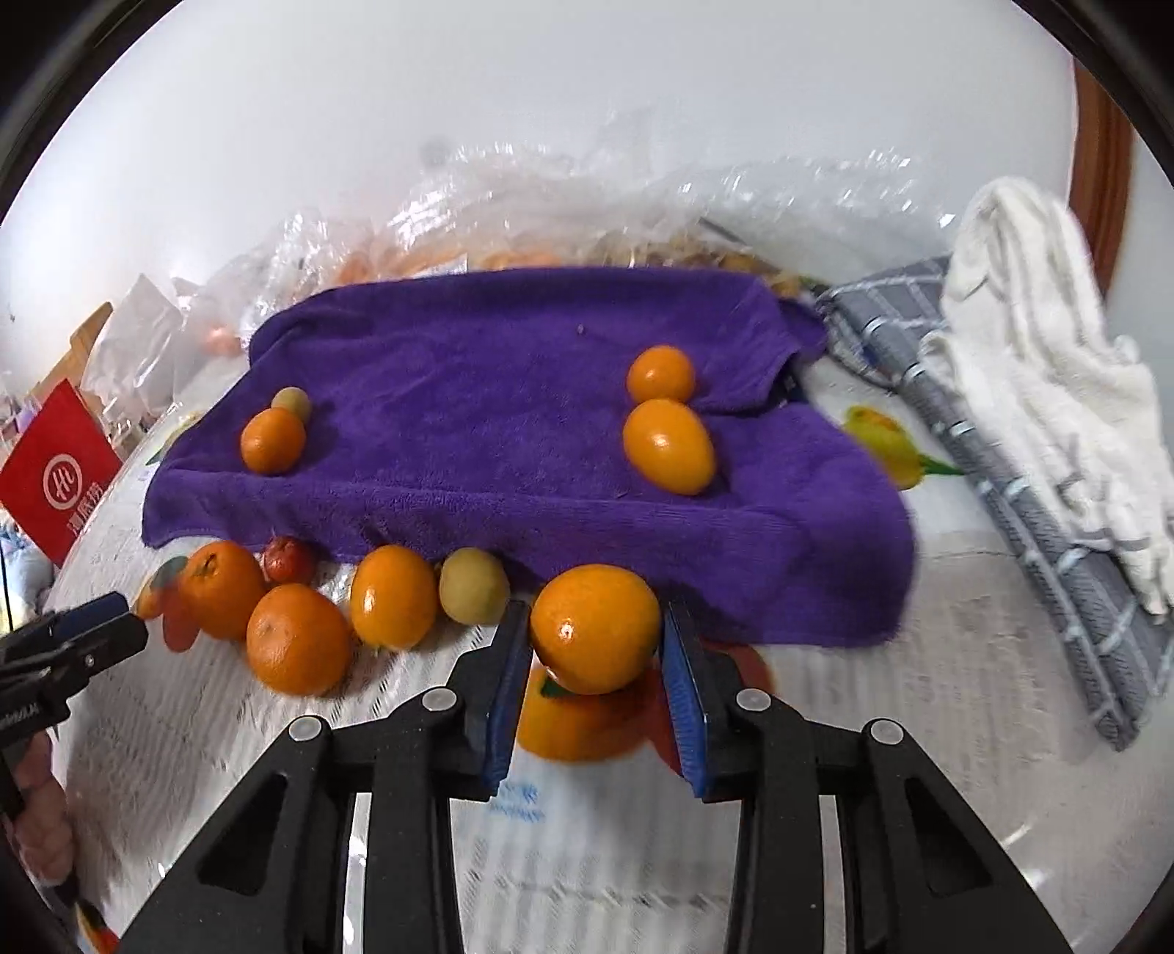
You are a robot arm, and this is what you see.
Q: Relative to where the yellow fruit at (596, 617) is, is the small red fruit at (287, 561) closer to the lens or farther from it?
[A] farther
[B] closer
A: [A]
Q: quick one: does the yellow fruit at (596, 617) move right or left to get to the small red fruit at (287, 561)?
[A] left
[B] right
A: [A]
Q: Does the yellow fruit at (596, 617) measure more than 2 inches in width?
[A] No
[B] Yes
A: [A]
